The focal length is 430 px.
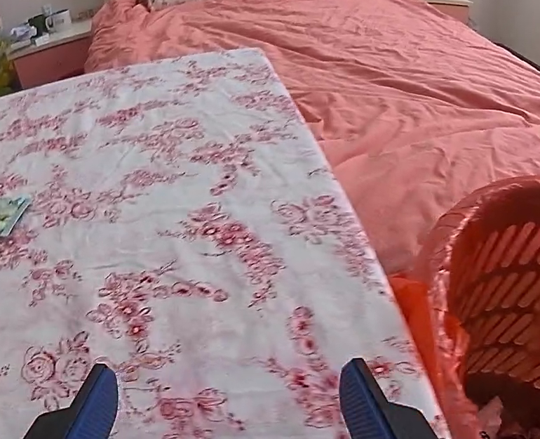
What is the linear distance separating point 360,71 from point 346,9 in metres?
0.75

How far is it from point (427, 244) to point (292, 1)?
1785 mm

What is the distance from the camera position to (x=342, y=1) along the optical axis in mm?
1762

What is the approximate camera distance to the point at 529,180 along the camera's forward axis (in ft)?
0.90

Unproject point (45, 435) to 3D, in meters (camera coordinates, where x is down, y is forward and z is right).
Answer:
(0.046, 0.076, -0.048)

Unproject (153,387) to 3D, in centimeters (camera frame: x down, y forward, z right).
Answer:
(6.8, 16.2, -4.7)

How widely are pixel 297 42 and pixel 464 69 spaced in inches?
20.37

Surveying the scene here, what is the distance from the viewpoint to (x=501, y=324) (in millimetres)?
354

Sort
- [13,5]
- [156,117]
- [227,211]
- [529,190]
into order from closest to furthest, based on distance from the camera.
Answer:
[227,211], [529,190], [156,117], [13,5]

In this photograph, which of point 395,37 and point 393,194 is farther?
point 395,37

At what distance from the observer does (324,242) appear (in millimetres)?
224

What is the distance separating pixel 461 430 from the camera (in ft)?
0.49

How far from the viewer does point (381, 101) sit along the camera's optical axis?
3.142 feet

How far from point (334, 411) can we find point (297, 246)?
92 millimetres

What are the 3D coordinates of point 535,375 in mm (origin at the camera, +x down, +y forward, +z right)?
(152, 371, 281)

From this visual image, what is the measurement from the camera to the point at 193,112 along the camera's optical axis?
343 mm

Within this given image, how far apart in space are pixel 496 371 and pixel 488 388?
2.4 centimetres

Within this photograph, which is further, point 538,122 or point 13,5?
point 13,5

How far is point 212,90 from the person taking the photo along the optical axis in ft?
1.23

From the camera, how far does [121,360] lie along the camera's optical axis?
0.17 m

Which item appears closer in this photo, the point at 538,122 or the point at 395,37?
the point at 538,122

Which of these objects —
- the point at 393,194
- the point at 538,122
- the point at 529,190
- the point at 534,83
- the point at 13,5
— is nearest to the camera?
the point at 529,190

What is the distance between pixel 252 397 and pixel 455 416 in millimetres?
85
